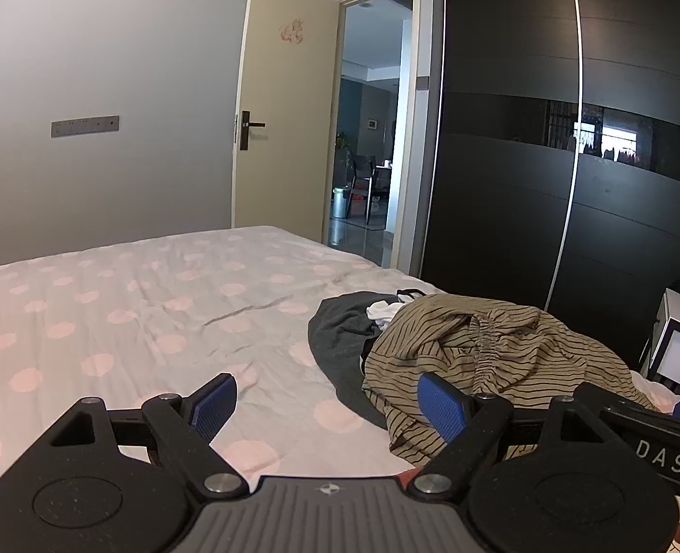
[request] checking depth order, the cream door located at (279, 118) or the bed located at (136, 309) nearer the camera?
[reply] the bed
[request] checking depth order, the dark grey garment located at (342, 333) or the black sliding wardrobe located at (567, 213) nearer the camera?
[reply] the dark grey garment
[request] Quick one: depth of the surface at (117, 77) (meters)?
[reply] about 1.508 meters
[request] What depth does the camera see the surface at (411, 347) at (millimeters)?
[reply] about 513 millimeters
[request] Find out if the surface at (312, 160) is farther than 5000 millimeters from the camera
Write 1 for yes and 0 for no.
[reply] 0
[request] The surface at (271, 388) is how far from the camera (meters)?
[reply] about 0.526 meters
